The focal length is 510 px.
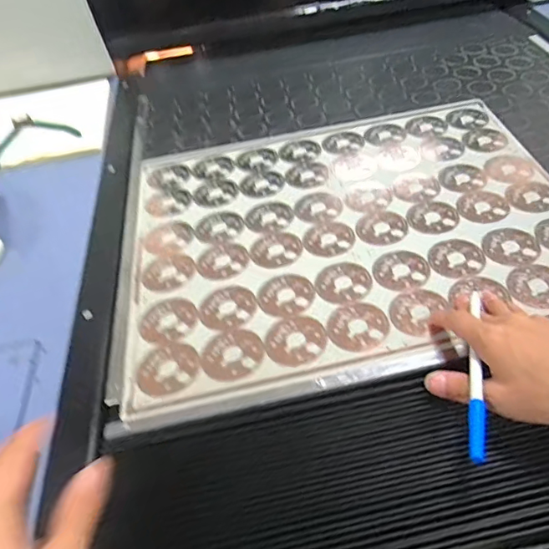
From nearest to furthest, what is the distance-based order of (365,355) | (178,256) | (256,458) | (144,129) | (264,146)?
1. (256,458)
2. (365,355)
3. (178,256)
4. (264,146)
5. (144,129)

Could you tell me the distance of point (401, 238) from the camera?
55.0cm

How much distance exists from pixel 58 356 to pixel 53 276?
0.407 ft

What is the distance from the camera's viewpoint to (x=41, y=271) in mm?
612

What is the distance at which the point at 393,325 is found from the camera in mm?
470

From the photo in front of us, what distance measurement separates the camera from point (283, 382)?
44.4cm

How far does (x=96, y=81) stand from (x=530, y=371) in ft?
2.922

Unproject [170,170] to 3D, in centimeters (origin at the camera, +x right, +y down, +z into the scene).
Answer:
(-13.7, -14.1, 71.0)

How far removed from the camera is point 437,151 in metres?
0.652

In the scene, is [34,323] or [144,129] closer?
[34,323]

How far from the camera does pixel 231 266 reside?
1.840ft

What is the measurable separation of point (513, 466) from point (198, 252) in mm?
383

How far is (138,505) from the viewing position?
0.385 meters

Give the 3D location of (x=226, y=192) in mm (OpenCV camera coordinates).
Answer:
(-58, -104, 659)

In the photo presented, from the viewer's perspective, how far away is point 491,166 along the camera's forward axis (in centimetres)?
61.2

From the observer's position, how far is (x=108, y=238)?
2.065 ft

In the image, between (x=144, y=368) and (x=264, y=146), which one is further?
(x=264, y=146)

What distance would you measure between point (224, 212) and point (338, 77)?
0.368m

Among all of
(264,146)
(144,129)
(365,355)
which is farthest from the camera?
(144,129)

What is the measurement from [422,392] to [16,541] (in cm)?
28.6

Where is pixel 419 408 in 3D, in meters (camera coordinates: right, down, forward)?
(0.118, 0.108, 0.396)

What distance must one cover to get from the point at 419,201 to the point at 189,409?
34.6 cm
